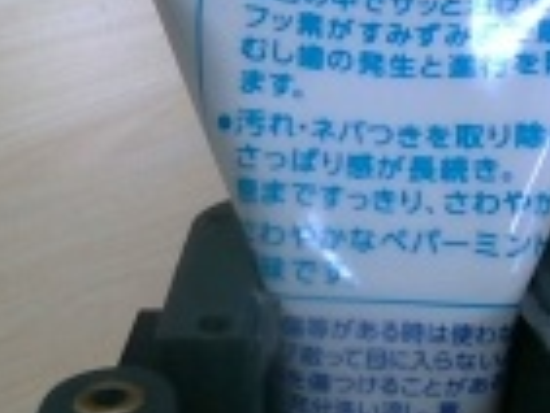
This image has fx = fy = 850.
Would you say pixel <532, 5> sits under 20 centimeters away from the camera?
Yes.
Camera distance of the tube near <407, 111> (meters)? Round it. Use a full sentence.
The tube near <407, 111> has a depth from the camera of 0.08 meters.
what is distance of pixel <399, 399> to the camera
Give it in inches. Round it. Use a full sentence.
The range from the camera to pixel <399, 399> is 3 inches.
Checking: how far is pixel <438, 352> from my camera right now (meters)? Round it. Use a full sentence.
The distance between the lens and pixel <438, 352> is 0.09 meters.
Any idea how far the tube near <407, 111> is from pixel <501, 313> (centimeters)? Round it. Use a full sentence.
Measured in 3D, the distance from the tube near <407, 111> to pixel <501, 313> is 2 centimeters.
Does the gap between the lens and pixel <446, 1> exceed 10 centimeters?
No.
